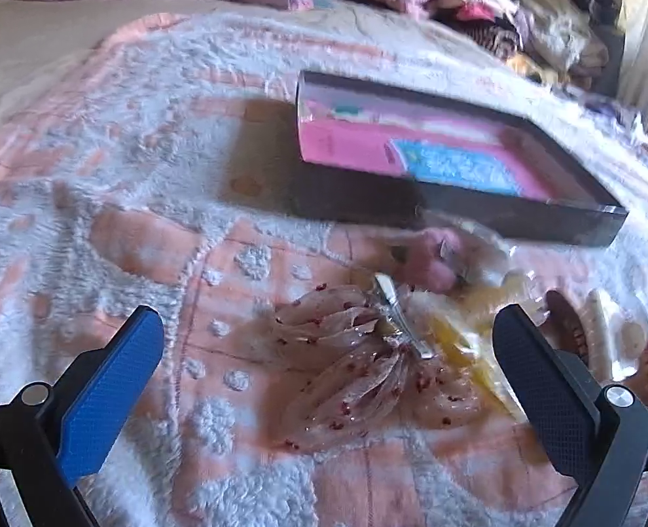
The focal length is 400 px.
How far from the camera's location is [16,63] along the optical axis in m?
0.417

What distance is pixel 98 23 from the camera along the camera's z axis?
663mm

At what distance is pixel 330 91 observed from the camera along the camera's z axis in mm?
421

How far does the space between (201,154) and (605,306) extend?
1.031 feet

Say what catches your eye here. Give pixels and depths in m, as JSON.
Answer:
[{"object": "sheer dotted bow clip", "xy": [366, 360], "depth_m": 0.163}, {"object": "dark shallow box", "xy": [537, 213], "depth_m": 0.274}]

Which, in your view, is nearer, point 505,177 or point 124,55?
point 505,177

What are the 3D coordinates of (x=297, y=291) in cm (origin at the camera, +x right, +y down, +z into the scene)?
(-1.4, 1.5, 21.0)

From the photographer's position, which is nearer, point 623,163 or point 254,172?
point 254,172

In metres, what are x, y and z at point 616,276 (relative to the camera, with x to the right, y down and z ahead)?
(0.249, 0.022, 0.281)

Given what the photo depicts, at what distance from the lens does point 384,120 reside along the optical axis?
1.397 feet

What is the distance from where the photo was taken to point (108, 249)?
198mm

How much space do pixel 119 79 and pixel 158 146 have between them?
19.4cm

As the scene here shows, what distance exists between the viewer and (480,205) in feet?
0.874

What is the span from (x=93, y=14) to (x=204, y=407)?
1023 millimetres

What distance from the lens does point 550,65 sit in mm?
1483

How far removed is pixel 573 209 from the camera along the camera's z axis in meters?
0.275

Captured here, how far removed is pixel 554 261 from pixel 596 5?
7.295 ft

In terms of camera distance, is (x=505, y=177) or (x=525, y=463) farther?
(x=505, y=177)
